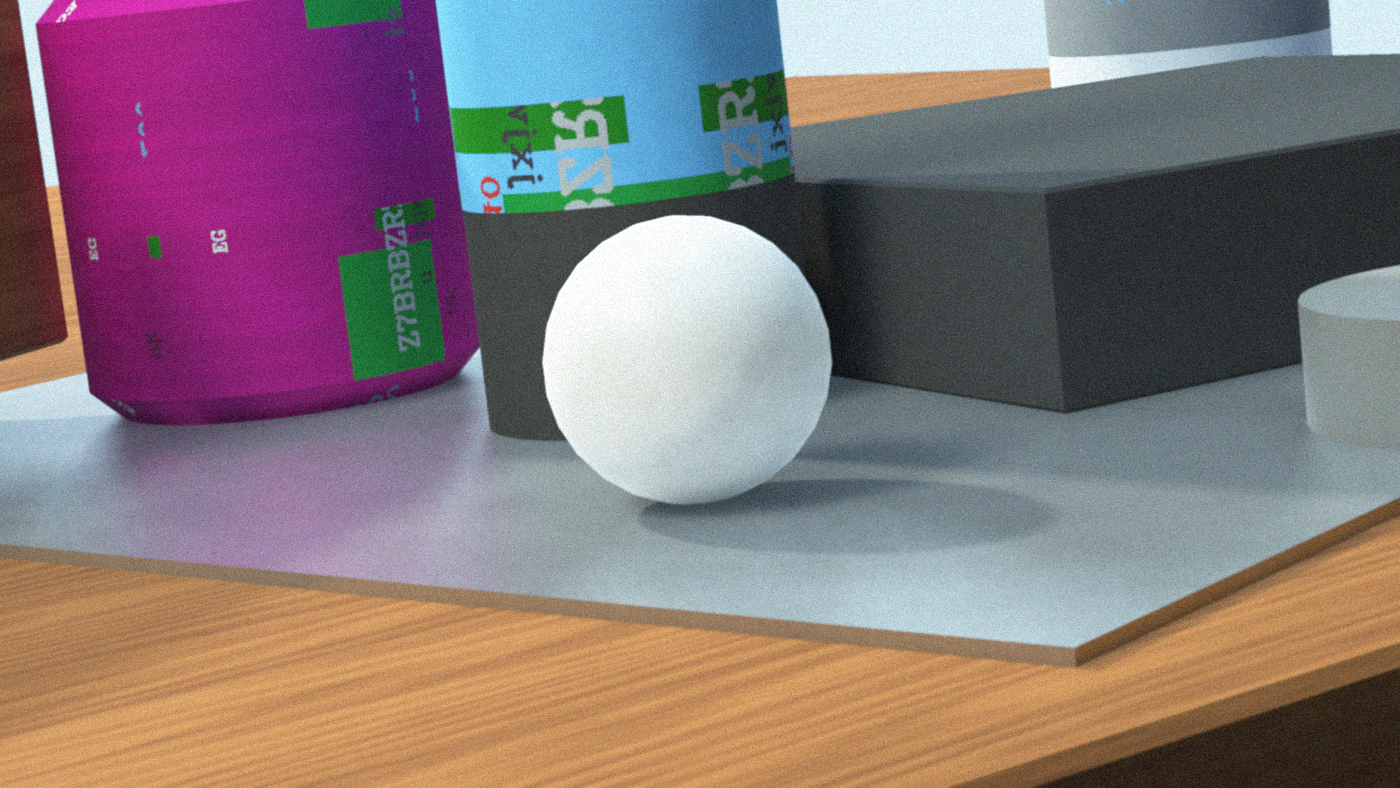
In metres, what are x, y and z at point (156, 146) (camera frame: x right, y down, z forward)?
(-0.103, -0.047, 0.544)

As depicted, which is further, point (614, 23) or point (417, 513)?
point (614, 23)

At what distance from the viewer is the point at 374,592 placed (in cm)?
40.0

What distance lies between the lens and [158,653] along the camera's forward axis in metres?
0.380

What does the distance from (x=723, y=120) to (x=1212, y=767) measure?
0.211 m

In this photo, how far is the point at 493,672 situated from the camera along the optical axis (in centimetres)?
35.0

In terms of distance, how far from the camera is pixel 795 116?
4.224 feet

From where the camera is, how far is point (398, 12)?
21.88 inches

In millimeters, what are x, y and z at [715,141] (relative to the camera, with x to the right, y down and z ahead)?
(3, -43, 487)

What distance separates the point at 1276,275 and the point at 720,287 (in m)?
0.122

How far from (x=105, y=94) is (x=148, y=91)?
0.010m

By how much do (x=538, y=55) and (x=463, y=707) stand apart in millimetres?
174

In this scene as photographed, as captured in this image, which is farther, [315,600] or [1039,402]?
[1039,402]

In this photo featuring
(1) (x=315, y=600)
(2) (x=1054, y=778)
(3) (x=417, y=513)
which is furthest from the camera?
(3) (x=417, y=513)

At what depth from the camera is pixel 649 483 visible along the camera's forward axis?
41.5 cm

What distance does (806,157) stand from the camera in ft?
1.877

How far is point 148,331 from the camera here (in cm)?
55.3
